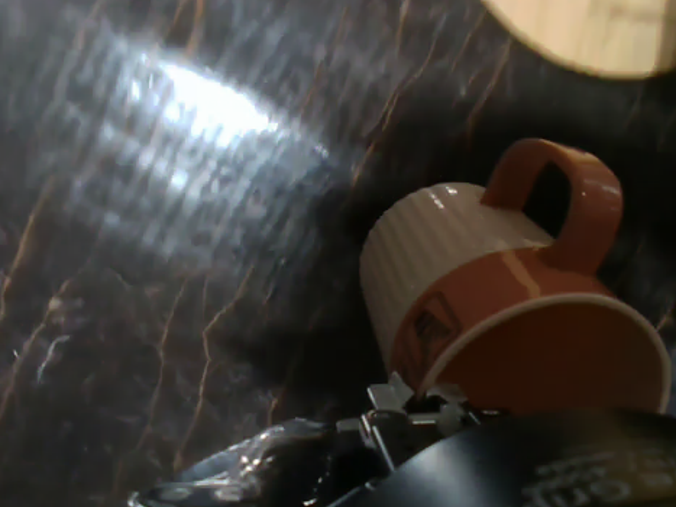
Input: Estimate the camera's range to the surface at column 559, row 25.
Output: about 32.3 cm
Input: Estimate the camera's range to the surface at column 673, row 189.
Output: about 34.5 cm
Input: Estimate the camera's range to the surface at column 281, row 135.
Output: about 31.9 cm
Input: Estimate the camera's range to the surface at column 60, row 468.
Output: about 32.9 cm
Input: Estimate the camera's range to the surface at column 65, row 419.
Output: about 32.6 cm
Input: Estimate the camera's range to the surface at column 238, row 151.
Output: about 31.8 cm
